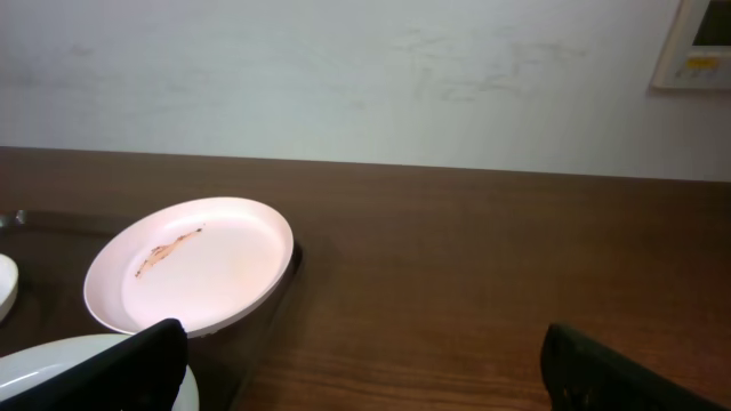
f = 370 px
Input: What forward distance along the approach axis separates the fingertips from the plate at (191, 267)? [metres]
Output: 0.237 metres
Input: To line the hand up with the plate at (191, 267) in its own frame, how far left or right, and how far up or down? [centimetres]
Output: left: 17.3 centimetres; down: 14.1 centimetres
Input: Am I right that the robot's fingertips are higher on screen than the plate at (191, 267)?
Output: no
